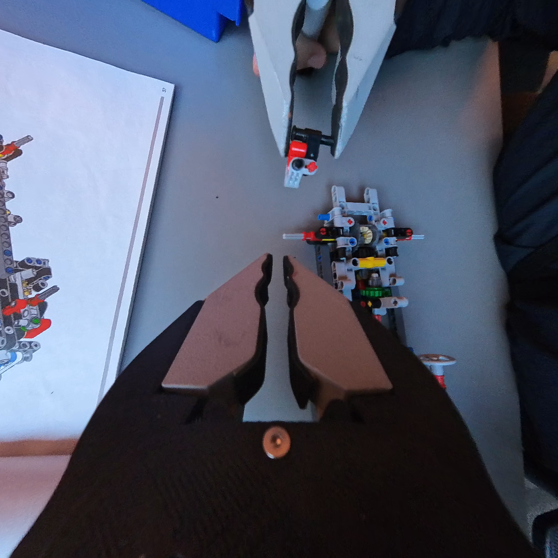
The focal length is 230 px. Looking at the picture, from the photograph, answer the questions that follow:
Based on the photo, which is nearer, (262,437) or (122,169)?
(262,437)

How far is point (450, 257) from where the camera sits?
240 millimetres

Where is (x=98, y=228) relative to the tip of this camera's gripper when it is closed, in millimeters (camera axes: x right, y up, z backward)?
(-120, 19, -3)

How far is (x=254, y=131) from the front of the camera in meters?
0.20

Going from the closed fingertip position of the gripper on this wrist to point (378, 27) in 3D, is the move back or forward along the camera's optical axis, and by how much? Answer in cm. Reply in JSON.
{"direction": "back", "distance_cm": 3.7}

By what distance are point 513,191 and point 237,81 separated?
28.5 centimetres

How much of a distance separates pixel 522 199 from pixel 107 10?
38.9 centimetres

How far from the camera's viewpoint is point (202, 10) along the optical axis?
0.582ft

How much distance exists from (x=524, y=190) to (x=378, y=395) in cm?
28.2

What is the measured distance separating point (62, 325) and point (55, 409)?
49 mm

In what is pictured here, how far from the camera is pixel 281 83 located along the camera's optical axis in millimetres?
120

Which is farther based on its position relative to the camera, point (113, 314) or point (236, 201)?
point (236, 201)

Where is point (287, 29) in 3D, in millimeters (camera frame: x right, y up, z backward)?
(4, 123, -116)

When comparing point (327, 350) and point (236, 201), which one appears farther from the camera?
point (236, 201)

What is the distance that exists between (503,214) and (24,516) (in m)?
0.42

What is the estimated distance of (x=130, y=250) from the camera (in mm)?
158

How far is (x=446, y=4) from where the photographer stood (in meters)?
0.22

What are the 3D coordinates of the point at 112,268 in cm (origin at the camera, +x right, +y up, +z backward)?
(-11.0, 0.7, -15.4)

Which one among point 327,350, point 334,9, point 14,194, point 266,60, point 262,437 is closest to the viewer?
point 262,437

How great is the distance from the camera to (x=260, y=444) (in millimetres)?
50

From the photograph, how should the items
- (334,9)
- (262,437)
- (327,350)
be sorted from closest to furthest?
(262,437)
(327,350)
(334,9)

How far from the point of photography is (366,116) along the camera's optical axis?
234 mm

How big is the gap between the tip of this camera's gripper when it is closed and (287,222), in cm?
5.6

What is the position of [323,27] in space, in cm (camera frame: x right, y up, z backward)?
(3.4, 19.4, -18.0)

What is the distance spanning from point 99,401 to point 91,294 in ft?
0.22

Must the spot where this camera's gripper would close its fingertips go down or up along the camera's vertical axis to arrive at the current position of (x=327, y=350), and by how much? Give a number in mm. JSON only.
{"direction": "down", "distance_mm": 38}

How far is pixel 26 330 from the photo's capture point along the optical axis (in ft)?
0.45
